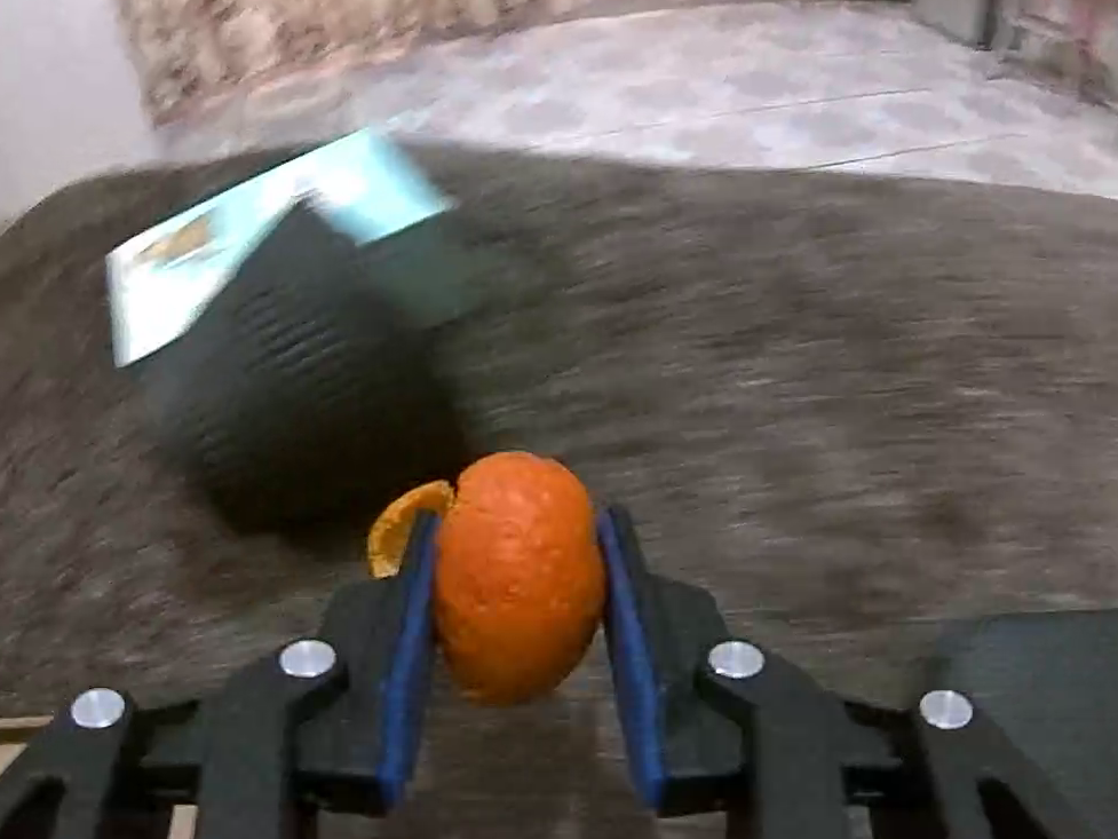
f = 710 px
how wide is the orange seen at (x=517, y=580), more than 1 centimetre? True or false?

true

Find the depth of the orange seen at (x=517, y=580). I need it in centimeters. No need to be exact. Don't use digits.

ten centimetres

